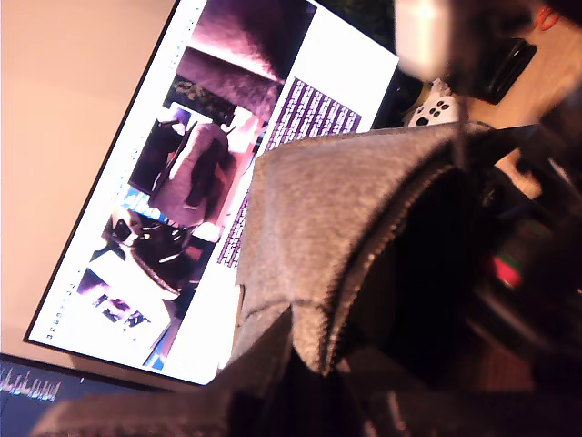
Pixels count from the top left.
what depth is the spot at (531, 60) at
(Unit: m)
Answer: 0.562 m.
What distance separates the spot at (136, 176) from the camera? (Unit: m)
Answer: 0.499 m.
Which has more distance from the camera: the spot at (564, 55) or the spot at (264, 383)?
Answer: The spot at (564, 55).
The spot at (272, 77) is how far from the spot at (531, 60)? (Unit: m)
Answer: 0.353 m.
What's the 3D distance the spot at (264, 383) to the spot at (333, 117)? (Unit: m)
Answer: 0.534 m.
